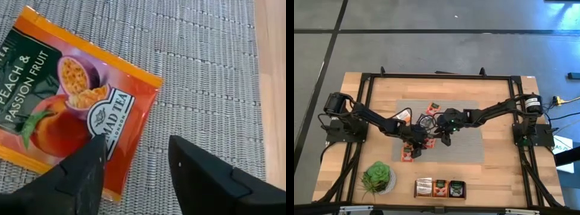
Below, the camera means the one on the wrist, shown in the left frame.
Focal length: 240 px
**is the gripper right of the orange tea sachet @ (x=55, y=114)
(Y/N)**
Y

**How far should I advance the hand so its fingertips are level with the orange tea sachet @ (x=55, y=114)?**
0.4 in along the approach axis.

